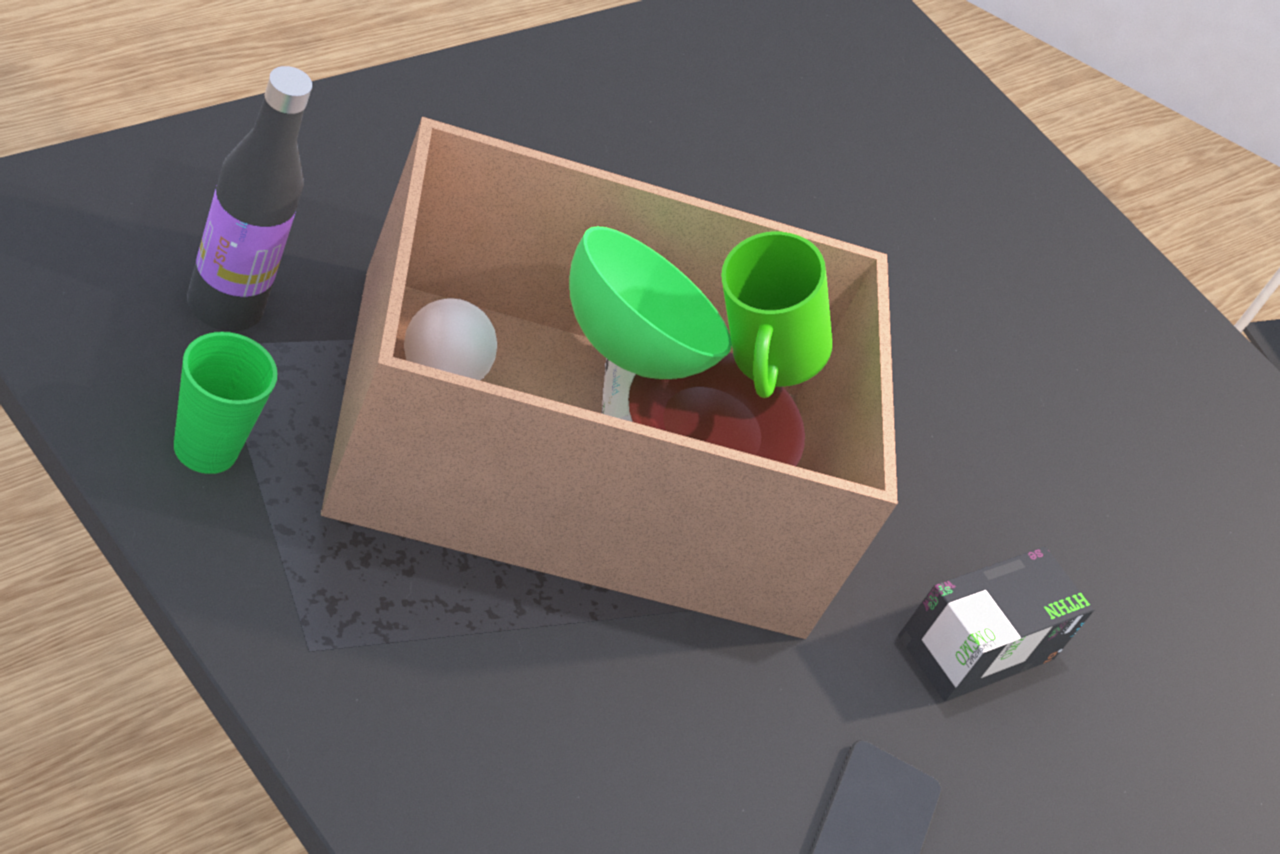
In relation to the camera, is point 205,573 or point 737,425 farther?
point 737,425

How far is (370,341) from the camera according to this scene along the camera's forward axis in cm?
159.5

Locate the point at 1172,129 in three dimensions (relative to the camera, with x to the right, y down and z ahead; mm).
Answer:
(963, -538, 4021)

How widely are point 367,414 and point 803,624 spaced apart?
38.0cm

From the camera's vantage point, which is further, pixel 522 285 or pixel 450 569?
pixel 522 285

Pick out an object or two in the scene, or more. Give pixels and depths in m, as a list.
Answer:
- cup [215, 419]: 1.550 m
- bottle [252, 211]: 1.608 m

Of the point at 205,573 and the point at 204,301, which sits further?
the point at 204,301

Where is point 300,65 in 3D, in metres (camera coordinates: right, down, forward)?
(-0.509, -0.542, 3.335)

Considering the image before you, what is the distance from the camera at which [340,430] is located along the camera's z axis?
5.387ft

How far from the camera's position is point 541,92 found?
79.24 inches

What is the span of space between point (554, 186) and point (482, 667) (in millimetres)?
380

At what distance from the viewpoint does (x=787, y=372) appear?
166.0 centimetres

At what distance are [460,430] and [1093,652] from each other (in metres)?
0.577

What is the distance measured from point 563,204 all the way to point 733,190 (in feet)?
1.090

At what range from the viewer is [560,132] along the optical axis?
6.513 feet

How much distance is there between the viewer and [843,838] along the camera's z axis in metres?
1.575

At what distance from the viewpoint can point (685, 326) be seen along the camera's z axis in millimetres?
1720

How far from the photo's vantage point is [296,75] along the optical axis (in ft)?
5.125
